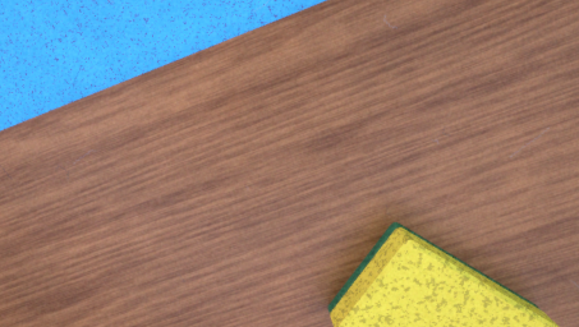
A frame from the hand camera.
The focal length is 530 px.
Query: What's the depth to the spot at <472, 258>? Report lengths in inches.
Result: Somewhere near 11 inches.
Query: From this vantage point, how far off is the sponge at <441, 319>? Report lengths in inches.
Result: It's roughly 11 inches from the lens.
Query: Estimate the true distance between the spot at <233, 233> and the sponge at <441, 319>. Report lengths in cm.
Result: 11 centimeters or so.
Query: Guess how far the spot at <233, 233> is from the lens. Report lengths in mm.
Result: Roughly 273 millimeters from the viewpoint.
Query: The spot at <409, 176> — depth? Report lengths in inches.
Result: Estimated at 11 inches.
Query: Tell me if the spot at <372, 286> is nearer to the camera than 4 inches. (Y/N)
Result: N.
